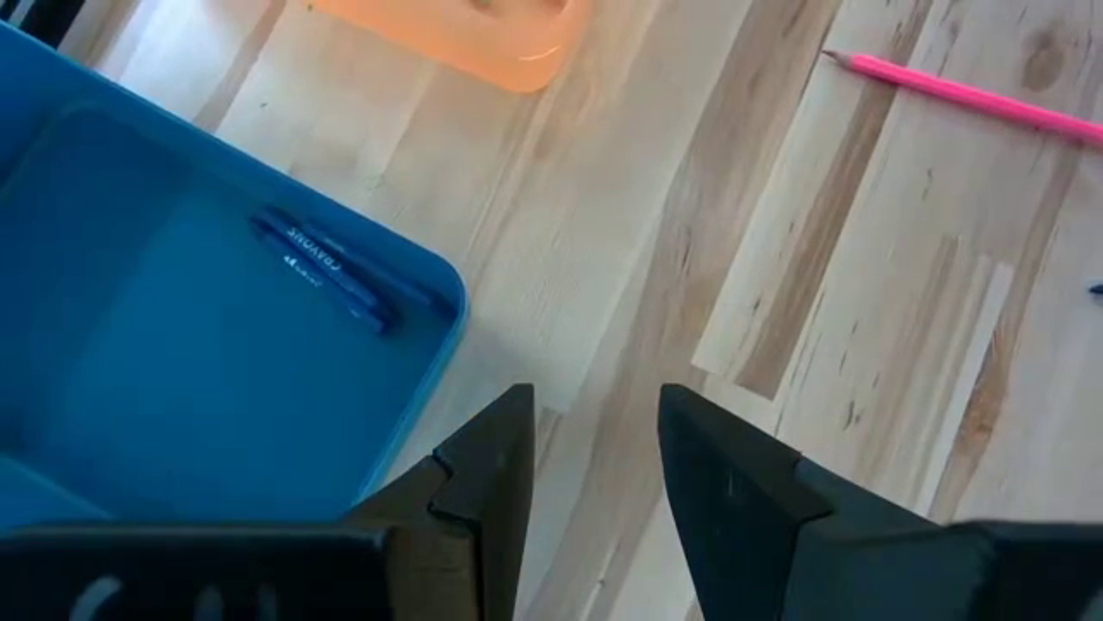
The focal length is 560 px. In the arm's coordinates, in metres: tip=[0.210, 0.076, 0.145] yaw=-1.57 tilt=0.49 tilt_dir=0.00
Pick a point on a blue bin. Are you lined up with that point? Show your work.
Blue bin: at (155, 345)
Where the gripper would land: (578, 402)
Gap right in the picture ≈ -0.205 m
Gap up in the picture ≈ 0.027 m
Picture right, in the arm's axes = (cos(yaw), sin(yaw)) = (cos(-1.57), sin(-1.57)) = (0.001, -1.000)
Picture up, in the arm's axes = (-sin(yaw), cos(yaw)) = (1.000, 0.001)
Move = gap right × picture right + gap up × picture up = -0.205 × (0.001, -1.000) + 0.027 × (1.000, 0.001) = (0.027, 0.205) m
Target = tip + move = (0.210, 0.076) + (0.027, 0.205) = (0.237, 0.281) m
Distance to move = √(0.027² + 0.205²) = 0.207 m
Lined up (within 0.02 m)? 0.207 ≥ 0.02, so no
